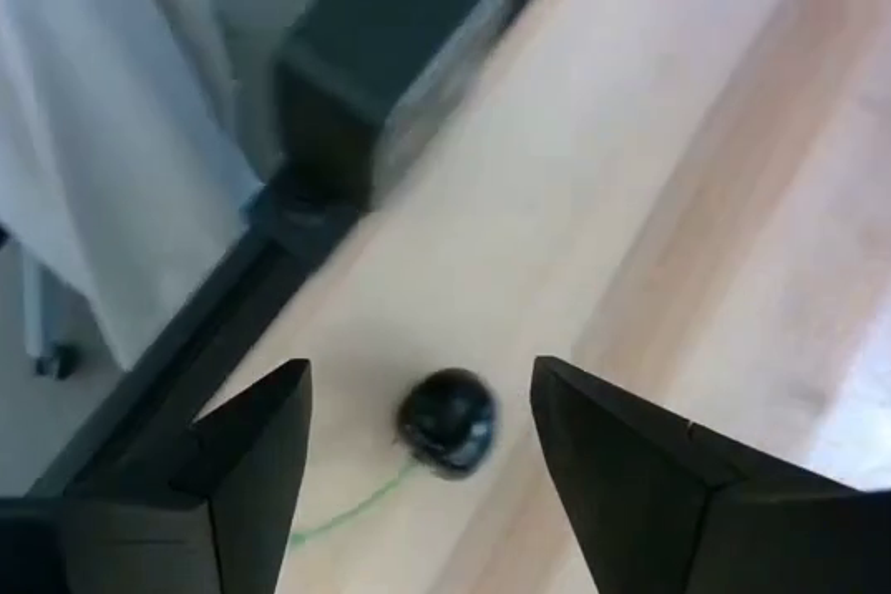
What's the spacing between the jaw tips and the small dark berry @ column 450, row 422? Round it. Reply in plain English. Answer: About 1 inch.
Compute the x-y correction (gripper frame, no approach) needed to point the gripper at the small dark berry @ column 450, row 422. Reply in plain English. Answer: It's 0.3 inches to the right and 0.8 inches down.
